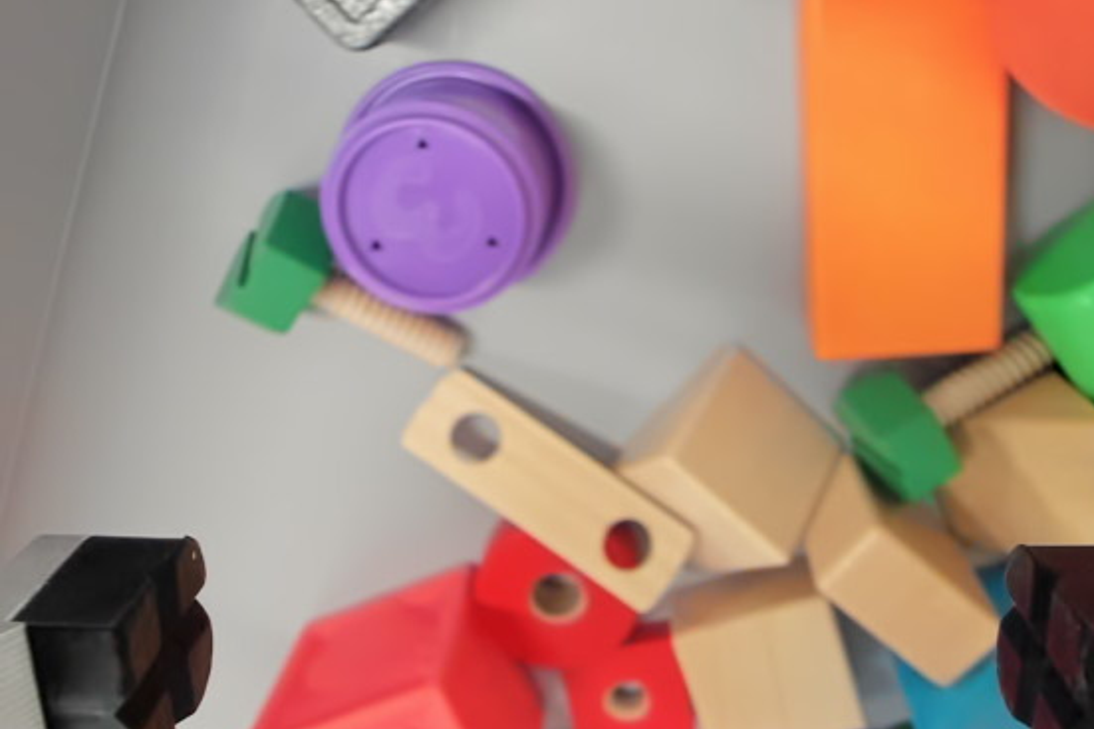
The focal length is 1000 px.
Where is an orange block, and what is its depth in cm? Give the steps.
Pixel: (906, 108)
Opposite edges: (807, 167), (1005, 162)
Size in the image = √((1005 - 807)² + (167 - 162)²) = 198 px
Actual size ≈ 4.6 cm
Distance = focal length · actual size / size in the image = 1000 · 4.6 / 198 = 23.2 cm
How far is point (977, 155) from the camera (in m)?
0.237
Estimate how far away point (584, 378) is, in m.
0.277
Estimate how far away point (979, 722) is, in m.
0.245
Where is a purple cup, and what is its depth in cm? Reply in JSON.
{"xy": [447, 183], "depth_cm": 22.4}
